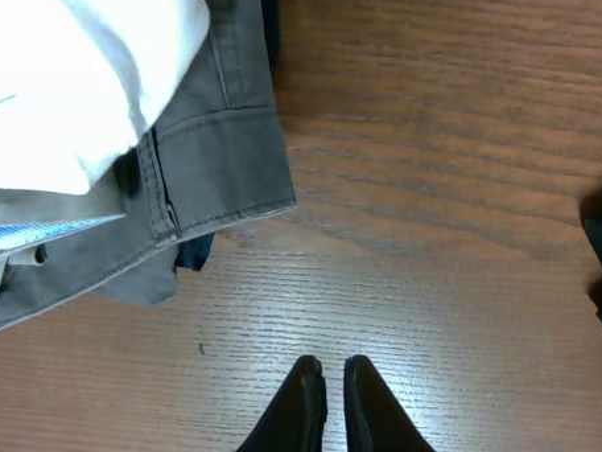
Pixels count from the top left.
How far does the spot at <53, 127> lie from the point of view of this shot? Round it. Reply in plain English.
=> Along the camera's viewing axis, the spot at <53, 127> is 12 cm out.
Less than 20 cm from the camera: is that where the spot at <144, 98> is? Yes or no?
=> yes
In this picture, how far from the camera is the spot at <399, 317>? Round it. Reply in plain English.
=> The depth of the spot at <399, 317> is 24 cm.
Of the two, the spot at <548, 303> and the spot at <151, 42>, which is closest to the camera? Reply in plain English.
=> Checking the spot at <548, 303> against the spot at <151, 42>, the one with less depth is the spot at <151, 42>.
Checking: how far is the spot at <390, 16> from my camera right now? Round it. Reply in plain English.
=> In this image, the depth of the spot at <390, 16> is roughly 21 cm.
